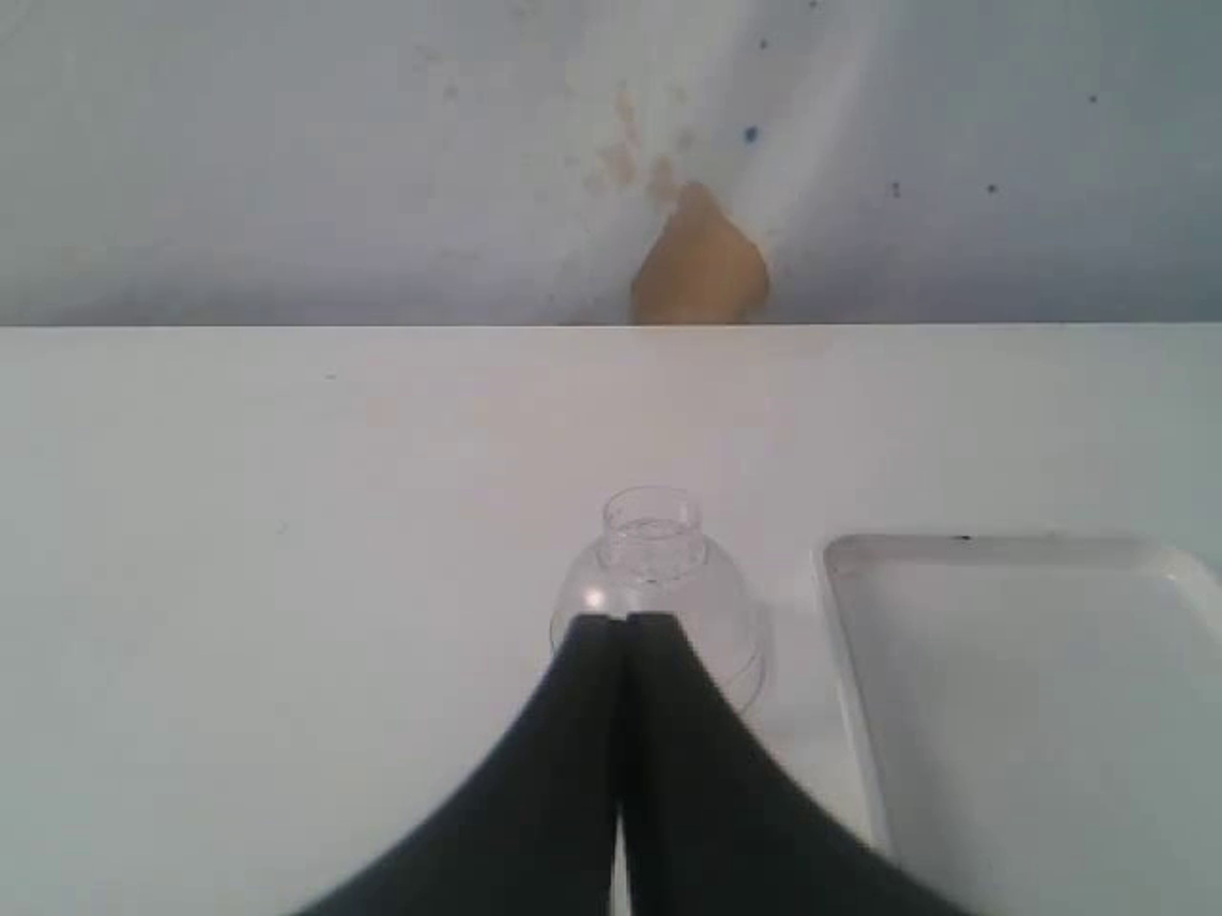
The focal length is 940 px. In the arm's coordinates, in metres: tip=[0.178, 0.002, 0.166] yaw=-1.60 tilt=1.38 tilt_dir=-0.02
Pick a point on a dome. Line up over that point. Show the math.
Dome: at (653, 590)
Going straight down, the gripper lands: below the picture
Offset right in the picture ≈ 0.013 m
Offset up in the picture ≈ 0.189 m
Picture right, in the arm's axes = (cos(yaw), sin(yaw)) = (cos(-1.60), sin(-1.60)) = (-0.029, -1.000)
Picture up, in the arm's axes = (-sin(yaw), cos(yaw)) = (1.000, -0.029)
Move = offset right × picture right + offset up × picture up = 0.013 × (-0.029, -1.000) + 0.189 × (1.000, -0.029) = (0.189, -0.018) m
Target = tip + move = (0.178, 0.002) + (0.189, -0.018) = (0.367, -0.016) m
Length of the move = √(0.189² + (-0.018)²) = 0.190 m
Lined up to begin with (within 0.02 m)? 0.190 ≥ 0.02, so no
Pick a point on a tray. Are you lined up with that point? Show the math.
Tray: at (1032, 726)
Going straight down, the gripper lands: below the picture
Offset right in the picture ≈ 0.157 m
Offset up in the picture ≈ 0.163 m
Picture right, in the arm's axes = (cos(yaw), sin(yaw)) = (cos(-1.60), sin(-1.60)) = (-0.029, -1.000)
Picture up, in the arm's axes = (-sin(yaw), cos(yaw)) = (1.000, -0.029)
Move = offset right × picture right + offset up × picture up = 0.157 × (-0.029, -1.000) + 0.163 × (1.000, -0.029) = (0.158, -0.162) m
Target = tip + move = (0.178, 0.002) + (0.158, -0.162) = (0.336, -0.160) m
Length of the move = √(0.158² + (-0.162)²) = 0.226 m
Lined up (within 0.02 m)? 0.226 ≥ 0.02, so no
